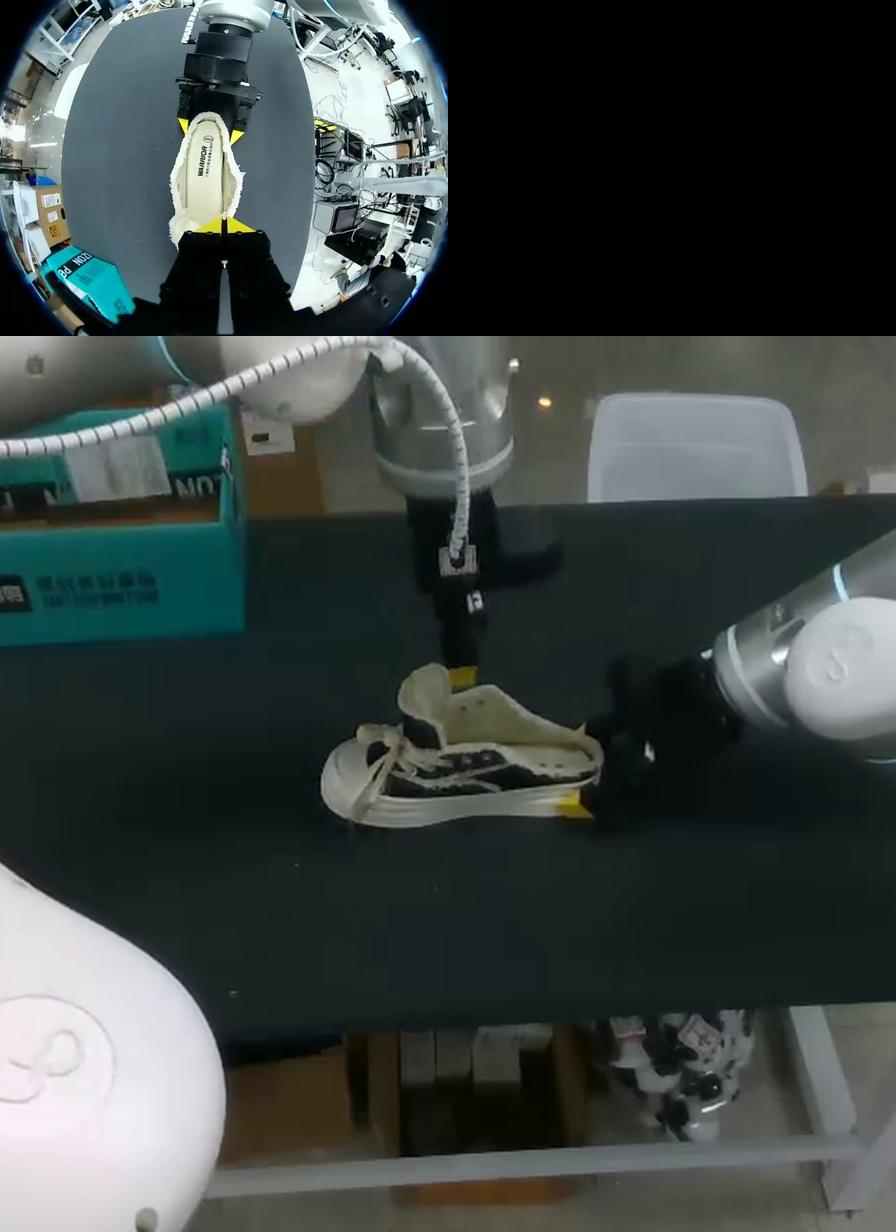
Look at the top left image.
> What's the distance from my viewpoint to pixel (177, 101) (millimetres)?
268 mm
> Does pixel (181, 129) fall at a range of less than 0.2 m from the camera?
No
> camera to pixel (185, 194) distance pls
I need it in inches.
9.5 in
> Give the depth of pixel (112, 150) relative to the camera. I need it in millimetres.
252 mm
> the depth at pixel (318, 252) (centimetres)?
113.1 cm
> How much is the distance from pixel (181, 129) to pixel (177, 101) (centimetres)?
6.1 cm
